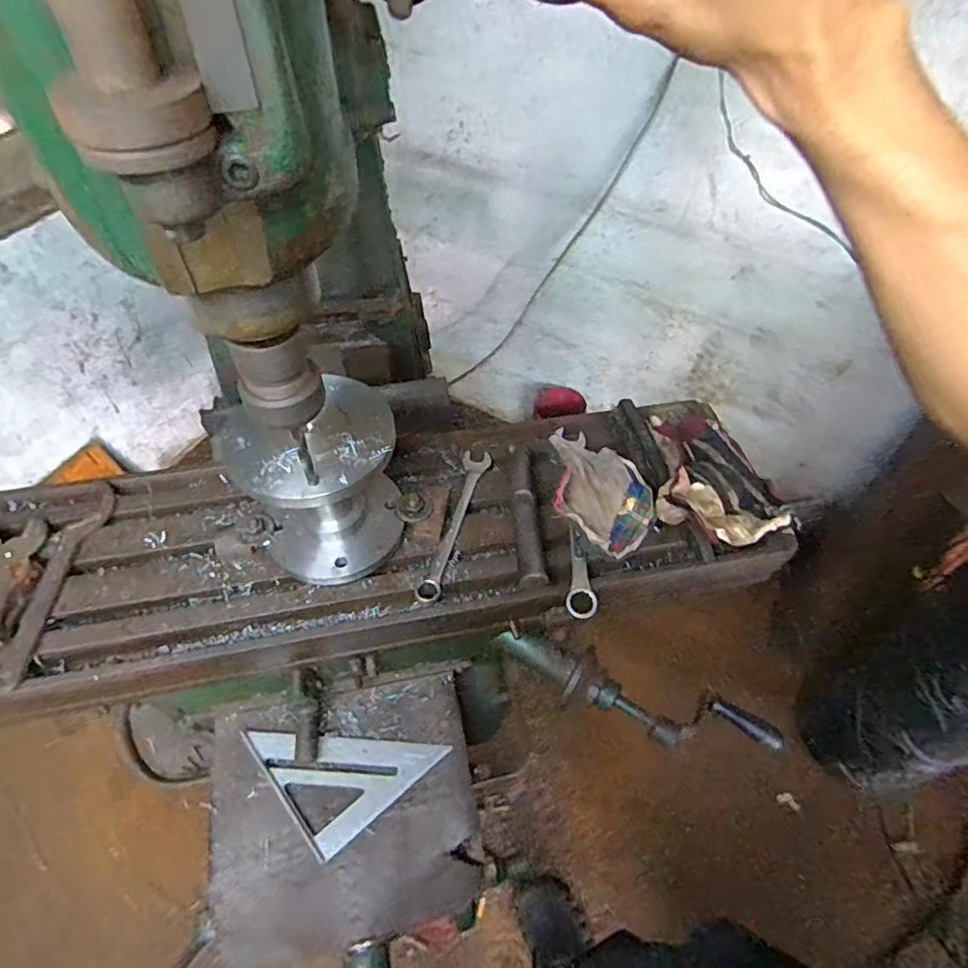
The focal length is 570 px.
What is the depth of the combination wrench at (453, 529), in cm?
70.3
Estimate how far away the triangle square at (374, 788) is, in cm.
68.5
